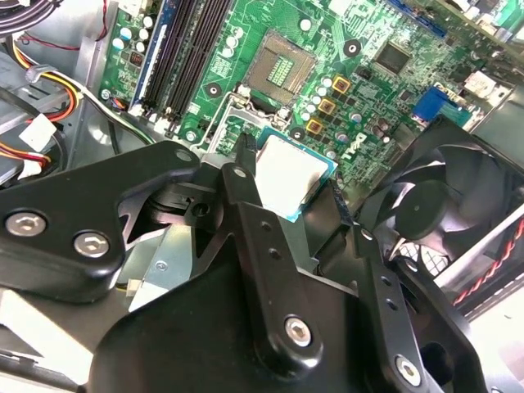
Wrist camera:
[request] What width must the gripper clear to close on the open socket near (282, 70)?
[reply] 0.041 metres
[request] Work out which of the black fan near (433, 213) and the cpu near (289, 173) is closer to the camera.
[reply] Looks like the cpu.
